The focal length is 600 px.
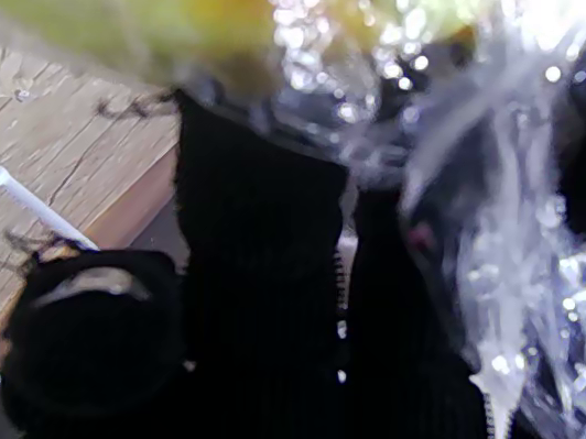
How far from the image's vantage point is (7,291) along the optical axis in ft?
1.48

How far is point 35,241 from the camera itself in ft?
1.38

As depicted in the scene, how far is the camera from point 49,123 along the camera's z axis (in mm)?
287

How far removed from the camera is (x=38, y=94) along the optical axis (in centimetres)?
24.9

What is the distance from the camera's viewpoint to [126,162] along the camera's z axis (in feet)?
1.52

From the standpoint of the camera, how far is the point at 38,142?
11.48 inches

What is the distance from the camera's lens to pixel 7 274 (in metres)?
0.42

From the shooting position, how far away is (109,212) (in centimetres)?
53.6

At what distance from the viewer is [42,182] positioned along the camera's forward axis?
33.8 centimetres
